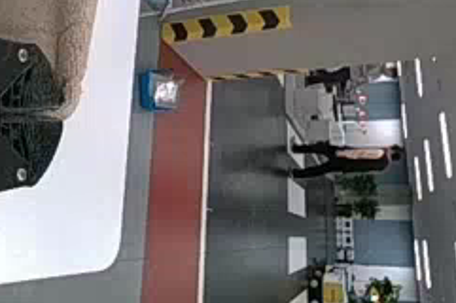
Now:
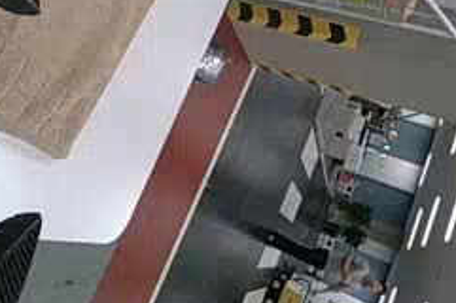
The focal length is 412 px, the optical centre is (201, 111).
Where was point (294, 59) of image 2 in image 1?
[241, 59]
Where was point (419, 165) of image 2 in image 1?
[397, 119]
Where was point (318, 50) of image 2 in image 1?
[260, 40]
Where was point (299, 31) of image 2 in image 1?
[235, 29]
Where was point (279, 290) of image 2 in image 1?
[319, 288]
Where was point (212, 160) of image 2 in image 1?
[203, 184]
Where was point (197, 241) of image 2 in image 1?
[220, 268]
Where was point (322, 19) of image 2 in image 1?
[251, 11]
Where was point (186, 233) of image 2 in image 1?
[206, 265]
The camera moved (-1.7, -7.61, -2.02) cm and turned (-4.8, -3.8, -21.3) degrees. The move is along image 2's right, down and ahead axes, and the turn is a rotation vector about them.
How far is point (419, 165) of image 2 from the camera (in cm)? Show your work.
Same point in image 1: (397, 119)
Lens distortion: small
Without the rotation = (397, 119) rotated by (4.8, 3.8, 21.3) degrees = (419, 163)
Disparity in y = 163 - 165 = -2 px, too small to triangulate
Depth ≈ 1227.0 cm
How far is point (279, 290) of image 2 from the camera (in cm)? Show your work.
Same point in image 1: (319, 288)
Lens distortion: small
Without the rotation = (319, 288) rotated by (4.8, 3.8, 21.3) degrees = (278, 286)
Disparity in y = 286 - 290 = -4 px, too small to triangulate
Depth ≈ 816.6 cm
